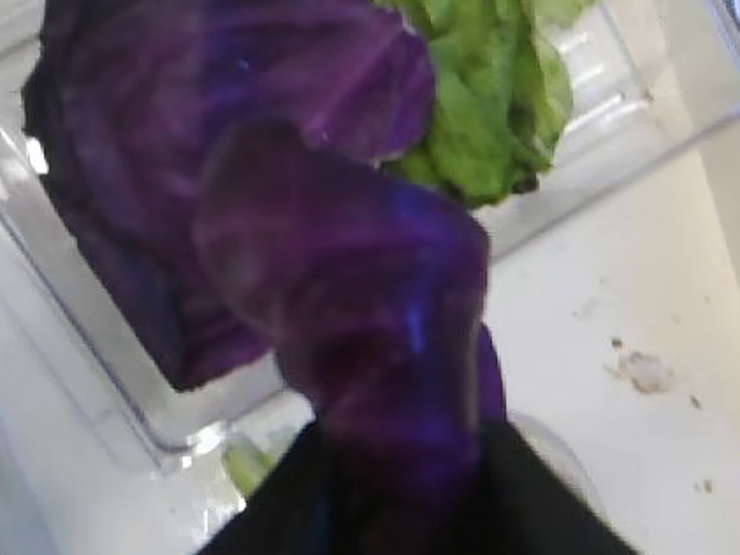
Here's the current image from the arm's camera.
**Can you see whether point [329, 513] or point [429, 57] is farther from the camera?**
Point [429, 57].

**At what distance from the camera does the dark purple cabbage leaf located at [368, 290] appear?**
Approximately 95 millimetres.

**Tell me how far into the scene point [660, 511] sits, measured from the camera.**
Approximately 289 millimetres.

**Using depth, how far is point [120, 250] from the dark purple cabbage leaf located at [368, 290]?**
Approximately 154 millimetres.

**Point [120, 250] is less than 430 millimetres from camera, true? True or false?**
True.

